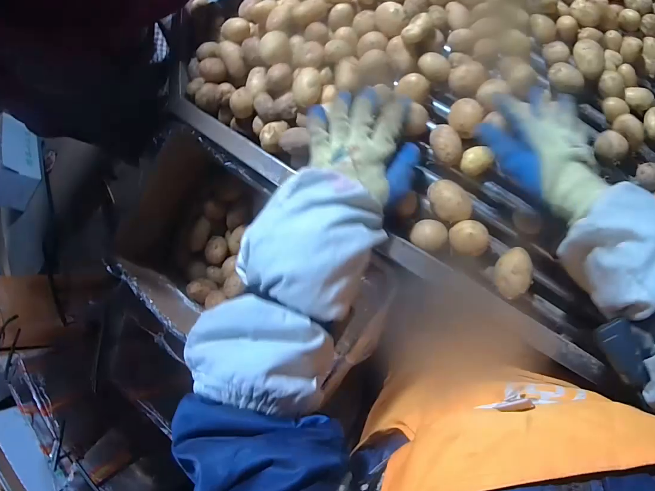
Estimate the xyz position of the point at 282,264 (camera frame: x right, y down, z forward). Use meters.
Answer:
(-0.038, 0.016, 0.300)

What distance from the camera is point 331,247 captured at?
0.304 metres

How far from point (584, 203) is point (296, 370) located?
304 mm

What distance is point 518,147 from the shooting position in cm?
31.9

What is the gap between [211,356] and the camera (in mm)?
280

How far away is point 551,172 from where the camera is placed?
0.981ft

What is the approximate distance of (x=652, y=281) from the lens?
210mm

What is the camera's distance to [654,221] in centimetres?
21.4

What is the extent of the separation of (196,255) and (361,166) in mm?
424

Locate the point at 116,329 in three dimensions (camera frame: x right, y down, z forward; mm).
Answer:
(-493, 182, 719)

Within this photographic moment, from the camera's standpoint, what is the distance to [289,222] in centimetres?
30.7

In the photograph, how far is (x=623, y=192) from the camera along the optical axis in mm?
237

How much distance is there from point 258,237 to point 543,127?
0.305 meters

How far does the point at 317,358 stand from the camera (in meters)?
0.307

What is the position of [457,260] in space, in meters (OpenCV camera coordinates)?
(0.159, 0.019, 0.430)
